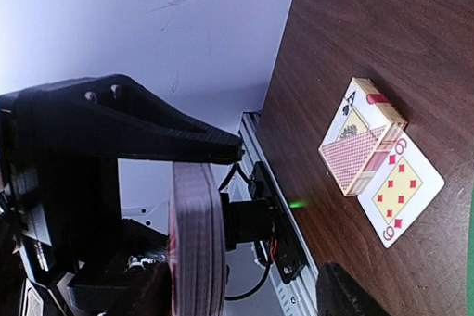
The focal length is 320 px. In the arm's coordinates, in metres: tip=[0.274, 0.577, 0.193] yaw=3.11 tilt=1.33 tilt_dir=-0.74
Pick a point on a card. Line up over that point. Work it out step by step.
Card: at (406, 182)
Going straight down, the gripper lands at: (244, 281)
Gap right in the image ~ -0.086 m, after correcting for the viewing angle (in raw pixels, the point is right of the landing spot)
Gap up in the image ~ 0.033 m
Image right, in the arm's axes = (cos(yaw), sin(yaw)) = (cos(3.11), sin(3.11)) = (-1.000, 0.032)
Image up, in the arm's axes = (-sin(yaw), cos(yaw)) = (-0.032, -1.000)
Move = gap right * image right + gap up * image up = -0.086 * (-1.000, 0.032) + 0.033 * (-0.032, -1.000) = (0.085, -0.036) m
Target = tip + move = (0.274, 0.577) + (0.085, -0.036) = (0.359, 0.541) m
Distance to move = sqrt(0.085**2 + (-0.036)**2) = 0.092 m
Lined up to begin with (within 0.02 m)? 0.092 >= 0.02, so no
